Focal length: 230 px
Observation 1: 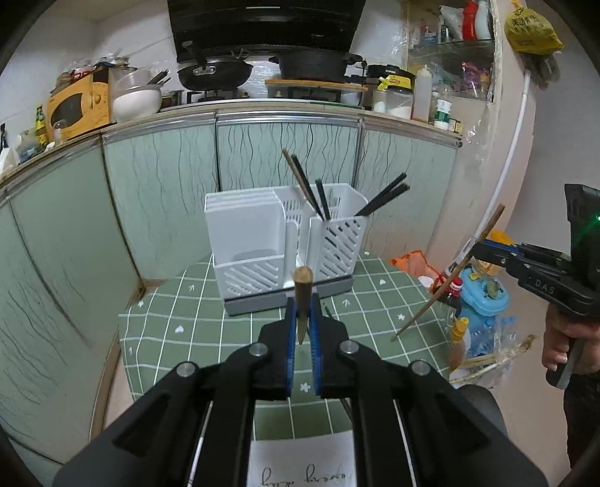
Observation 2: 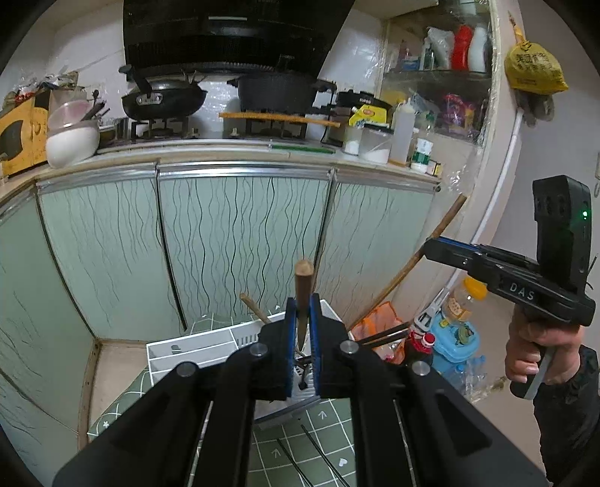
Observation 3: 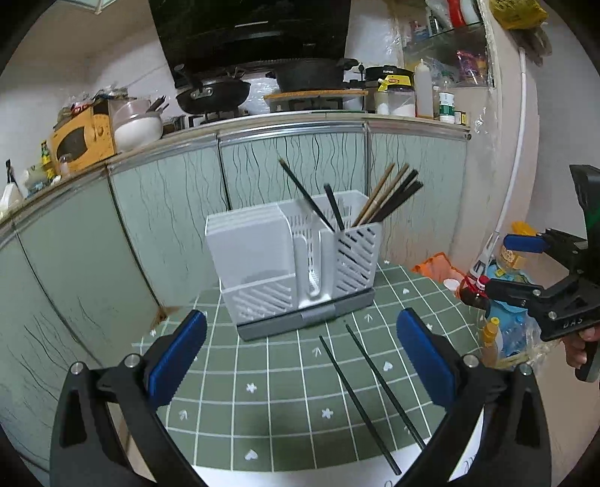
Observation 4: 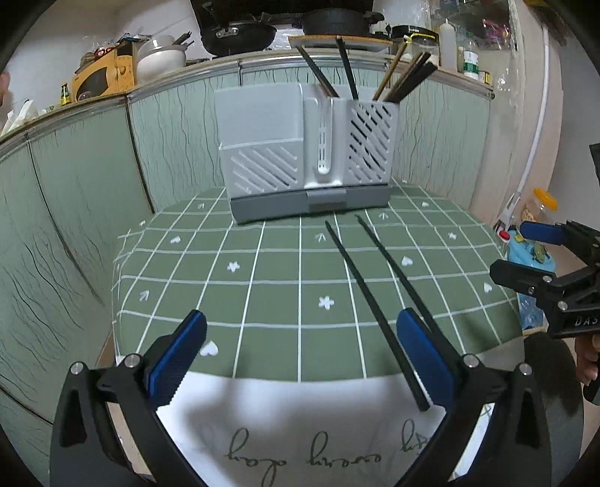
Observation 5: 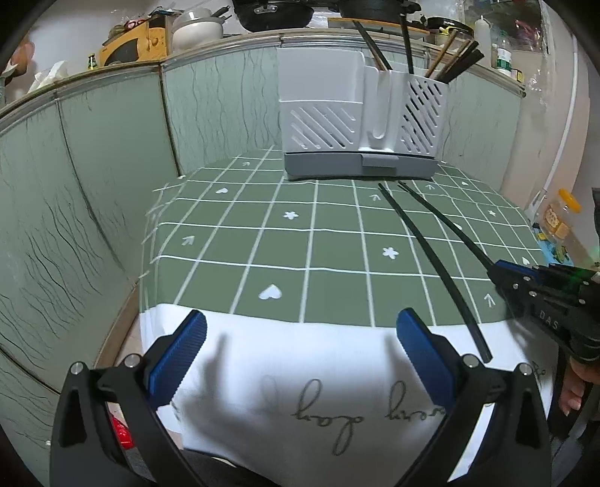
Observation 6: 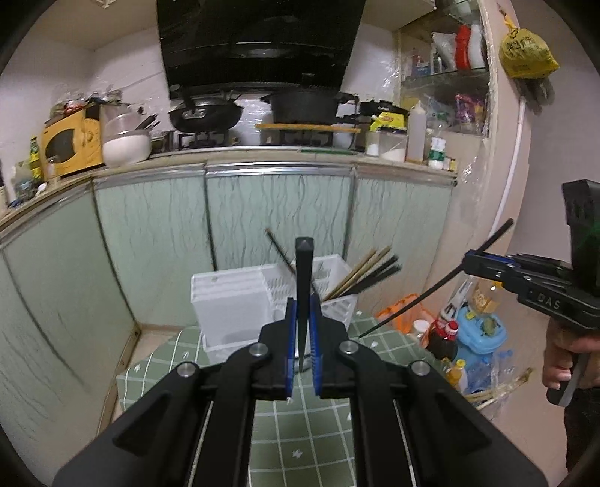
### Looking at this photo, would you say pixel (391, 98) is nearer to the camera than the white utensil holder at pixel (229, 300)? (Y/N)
N

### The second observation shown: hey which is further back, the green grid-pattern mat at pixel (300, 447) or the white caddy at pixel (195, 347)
the green grid-pattern mat

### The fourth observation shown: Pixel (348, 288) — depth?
roughly 21.7 cm

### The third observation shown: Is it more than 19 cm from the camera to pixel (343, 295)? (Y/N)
Y

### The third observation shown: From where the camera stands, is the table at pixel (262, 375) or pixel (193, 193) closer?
the table at pixel (262, 375)

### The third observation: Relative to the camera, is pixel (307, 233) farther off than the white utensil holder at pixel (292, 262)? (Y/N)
Y

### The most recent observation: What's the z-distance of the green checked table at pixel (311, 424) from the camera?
roughly 28.8 cm

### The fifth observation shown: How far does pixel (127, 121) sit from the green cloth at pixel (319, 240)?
roughly 72.9 cm

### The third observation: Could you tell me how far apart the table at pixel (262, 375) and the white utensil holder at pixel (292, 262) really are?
roughly 16.7 cm

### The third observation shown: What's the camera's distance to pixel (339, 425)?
roughly 21.9 cm

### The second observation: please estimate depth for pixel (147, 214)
roughly 49.2 cm

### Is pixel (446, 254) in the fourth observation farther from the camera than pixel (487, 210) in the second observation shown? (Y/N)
N

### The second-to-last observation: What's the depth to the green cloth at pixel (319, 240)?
roughly 21.1 cm

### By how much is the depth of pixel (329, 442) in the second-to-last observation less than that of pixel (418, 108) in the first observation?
58.5 cm

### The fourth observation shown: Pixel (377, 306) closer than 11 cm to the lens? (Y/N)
N

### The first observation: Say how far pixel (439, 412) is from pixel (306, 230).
roughly 31.4 cm

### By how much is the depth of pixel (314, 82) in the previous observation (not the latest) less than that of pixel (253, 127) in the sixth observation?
83.3 cm

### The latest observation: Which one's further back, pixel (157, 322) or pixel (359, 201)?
pixel (157, 322)

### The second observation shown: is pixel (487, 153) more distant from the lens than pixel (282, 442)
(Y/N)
Y

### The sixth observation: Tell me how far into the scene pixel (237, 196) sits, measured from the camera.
roughly 66.3 cm

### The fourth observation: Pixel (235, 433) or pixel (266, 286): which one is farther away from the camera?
pixel (266, 286)

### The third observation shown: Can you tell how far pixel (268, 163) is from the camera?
roughly 65.9 cm

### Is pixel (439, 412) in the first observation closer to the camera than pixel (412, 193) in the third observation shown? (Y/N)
Y

